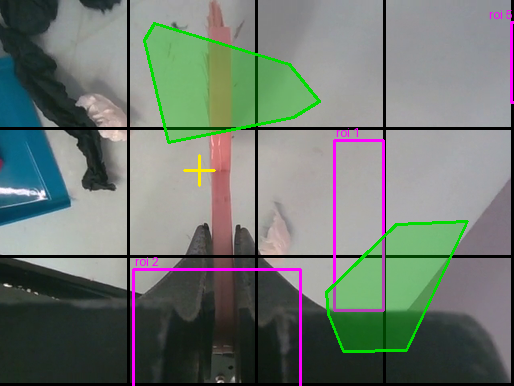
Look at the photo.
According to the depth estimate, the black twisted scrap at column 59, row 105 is 26.1 cm from the camera.
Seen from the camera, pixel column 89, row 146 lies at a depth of 27.6 cm.
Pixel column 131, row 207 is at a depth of 31.2 cm.
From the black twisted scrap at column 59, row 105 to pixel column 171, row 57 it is 9.7 cm.
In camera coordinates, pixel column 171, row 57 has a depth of 26.8 cm.
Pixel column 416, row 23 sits 29.6 cm from the camera.
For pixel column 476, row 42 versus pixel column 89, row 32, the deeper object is pixel column 476, row 42.
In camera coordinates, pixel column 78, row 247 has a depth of 31.8 cm.
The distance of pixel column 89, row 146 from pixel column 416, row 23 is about 29.0 cm.
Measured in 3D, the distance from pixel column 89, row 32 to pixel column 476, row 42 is 32.1 cm.
